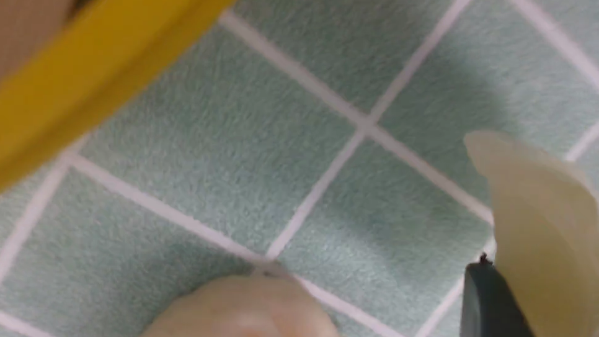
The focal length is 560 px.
### Depth estimate for the steamer located at (x=79, y=69), please.
[A] 0.5 in
[B] 2.2 in
[C] 1.1 in
[B]

### Estimate the distance between the camera and point (x=431, y=84).
[A] 9.5 in
[B] 5.2 in
[C] 1.6 in
[D] 2.9 in
[B]

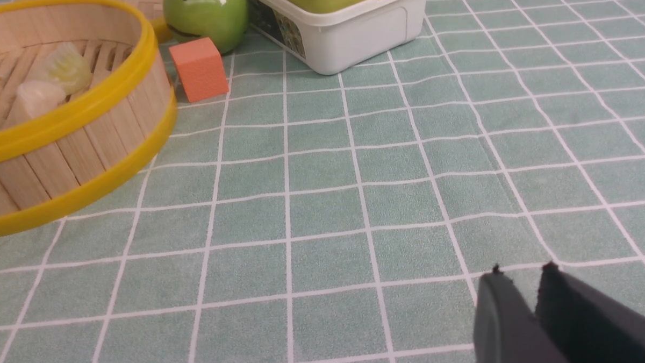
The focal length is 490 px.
### Depth estimate for the steamer located at (x=83, y=144), please.
[A] 12.3 in
[B] 22.7 in
[C] 6.6 in
[A]

### Estimate the distance between the camera and point (x=220, y=29).
[A] 10.3 in
[B] 17.1 in
[C] 28.3 in
[D] 46.8 in
[B]

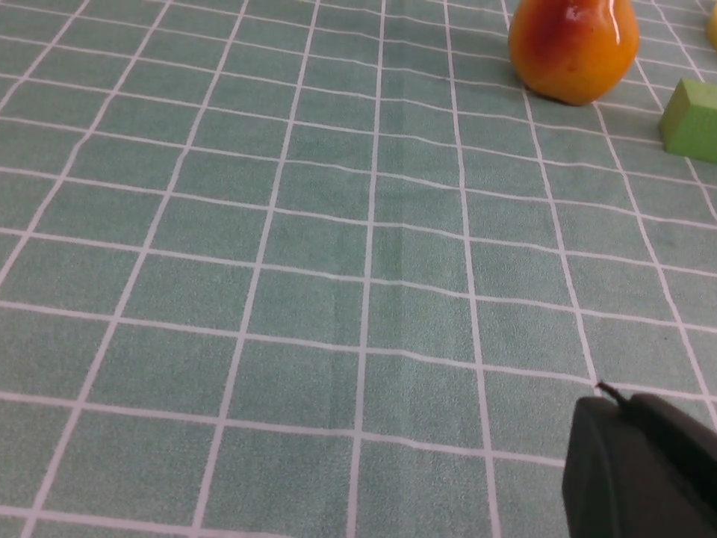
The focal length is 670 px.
### Depth estimate for the pear located at (x=573, y=48), please.
[A] 15.8 in
[B] 8.5 in
[A]

### Estimate the distance between the camera and point (x=635, y=436).
[A] 12.2 in
[B] 3.8 in
[C] 6.8 in
[B]

